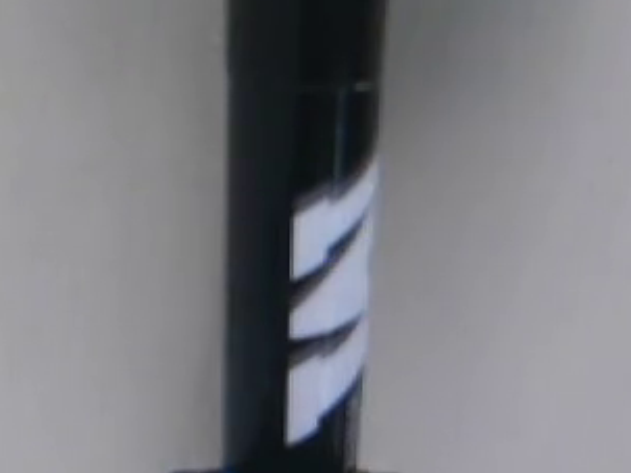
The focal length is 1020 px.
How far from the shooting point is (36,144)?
12.4cm

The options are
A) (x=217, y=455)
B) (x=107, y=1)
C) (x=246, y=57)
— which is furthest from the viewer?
(x=217, y=455)

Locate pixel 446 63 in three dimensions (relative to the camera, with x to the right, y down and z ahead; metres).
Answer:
(0.016, -0.020, 0.123)

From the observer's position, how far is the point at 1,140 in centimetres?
12.3

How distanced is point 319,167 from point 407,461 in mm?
64

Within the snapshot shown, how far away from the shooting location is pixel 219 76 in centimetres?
12.3

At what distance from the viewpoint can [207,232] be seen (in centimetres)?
12.9

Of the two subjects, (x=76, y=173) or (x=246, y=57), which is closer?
(x=246, y=57)

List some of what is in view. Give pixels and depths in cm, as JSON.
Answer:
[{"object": "marker", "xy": [311, 242], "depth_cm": 9.2}]

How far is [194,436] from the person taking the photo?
138 mm

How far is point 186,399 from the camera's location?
13.6cm

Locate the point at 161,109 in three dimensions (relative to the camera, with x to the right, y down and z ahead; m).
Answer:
(-0.019, -0.015, 0.123)

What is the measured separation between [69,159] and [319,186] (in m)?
0.046

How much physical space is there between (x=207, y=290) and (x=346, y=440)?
37 millimetres

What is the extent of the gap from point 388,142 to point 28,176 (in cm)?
4.4

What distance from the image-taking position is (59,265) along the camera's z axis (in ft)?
0.422

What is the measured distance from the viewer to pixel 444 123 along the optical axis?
0.126m

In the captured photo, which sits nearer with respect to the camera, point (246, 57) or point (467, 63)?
point (246, 57)
